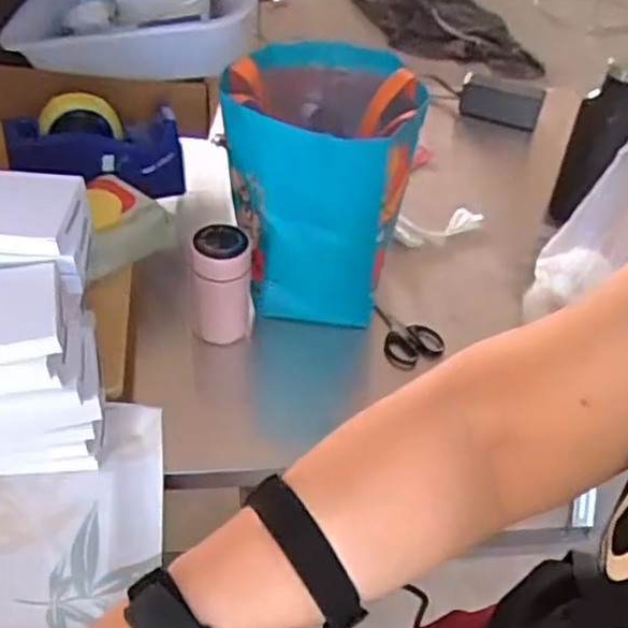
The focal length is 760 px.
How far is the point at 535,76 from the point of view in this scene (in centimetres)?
256.5

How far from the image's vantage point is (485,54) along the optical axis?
2771 millimetres

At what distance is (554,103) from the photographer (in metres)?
1.292

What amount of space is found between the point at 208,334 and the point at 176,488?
187mm

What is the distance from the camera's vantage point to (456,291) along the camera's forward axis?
3.110ft

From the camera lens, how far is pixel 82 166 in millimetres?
893

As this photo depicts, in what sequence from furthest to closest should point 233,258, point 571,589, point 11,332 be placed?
point 233,258 > point 11,332 > point 571,589

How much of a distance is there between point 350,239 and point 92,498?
0.381 metres

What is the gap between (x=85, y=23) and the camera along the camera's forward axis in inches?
43.71

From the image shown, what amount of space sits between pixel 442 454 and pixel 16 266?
1.353ft

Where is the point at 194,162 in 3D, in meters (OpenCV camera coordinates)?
(-0.183, -0.230, 1.172)

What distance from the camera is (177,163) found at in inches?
37.43

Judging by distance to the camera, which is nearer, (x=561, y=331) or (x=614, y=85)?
(x=561, y=331)

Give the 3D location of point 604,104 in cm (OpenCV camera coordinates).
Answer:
(37.7, -27.0, 102.0)

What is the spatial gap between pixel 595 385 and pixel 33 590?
460 mm

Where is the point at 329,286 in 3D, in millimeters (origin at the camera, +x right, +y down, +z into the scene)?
(17, -31, 870)

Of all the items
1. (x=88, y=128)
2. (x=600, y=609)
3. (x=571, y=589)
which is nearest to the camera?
(x=600, y=609)

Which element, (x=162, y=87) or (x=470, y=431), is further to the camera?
(x=162, y=87)

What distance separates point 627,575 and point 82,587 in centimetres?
44.0

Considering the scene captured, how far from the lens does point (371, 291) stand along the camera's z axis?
0.882 metres

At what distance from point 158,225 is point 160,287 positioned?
0.069 metres

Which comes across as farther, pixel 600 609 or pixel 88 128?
pixel 88 128

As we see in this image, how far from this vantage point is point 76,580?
58.1 centimetres
